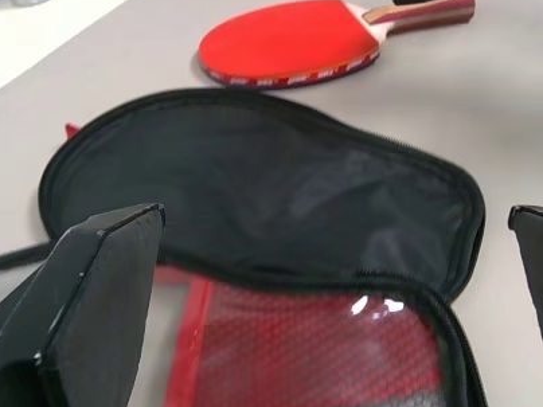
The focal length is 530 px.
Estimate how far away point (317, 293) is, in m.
0.221
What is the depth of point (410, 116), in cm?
37.0
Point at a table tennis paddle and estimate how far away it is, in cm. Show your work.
Position in the image: (324, 39)
Endpoints: (199, 58), (470, 17)
Apparent span = √((470 - 199)² + (58 - 17)²) = 274 px
Real span ≈ 24.3 cm
Distance = focal length · real span / apparent span = 530 · 24.3 / 274 = 47.0 cm
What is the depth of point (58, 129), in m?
0.395
